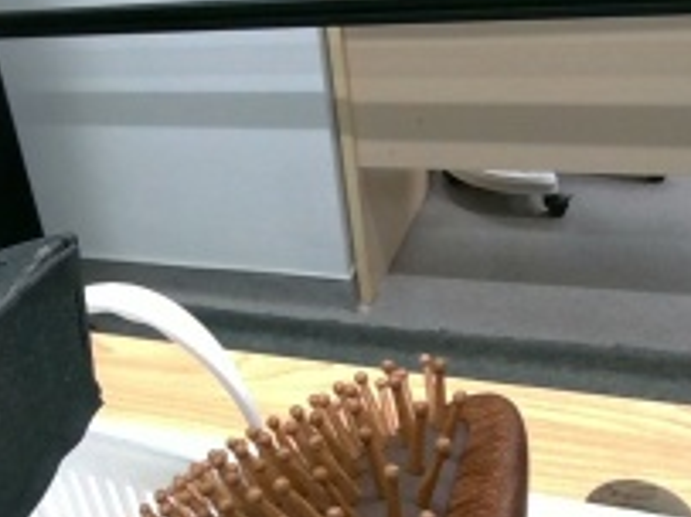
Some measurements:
How far back from the lens is the spot at column 110, row 141? Answer in meters. The spot at column 110, row 141 sits about 1.6m away.
How far back from the lens is the spot at column 124, row 164? Answer in meters. The spot at column 124, row 164 sits about 1.6m away.
How far back from the lens is the spot at column 570, row 45? Answer in meters. The spot at column 570, row 45 sits about 1.2m away.
How far back from the lens is the spot at column 154, row 83? Answer in meters. The spot at column 154, row 83 sits about 1.5m away.
How far back from the lens is the spot at column 427, row 348? Answer in meters. The spot at column 427, row 348 sits about 1.5m away.
Let me know whether the spot at column 325, row 437 is farther from the camera than 0.3m. Reply YES or NO. NO.
Give the 3D distance separating the spot at column 427, row 348 and the spot at column 154, row 83. Answer in meters. About 0.8m.
How far off is the spot at column 352, row 430 from the spot at column 124, row 164? Answer in meters. Straight line: 1.6m.
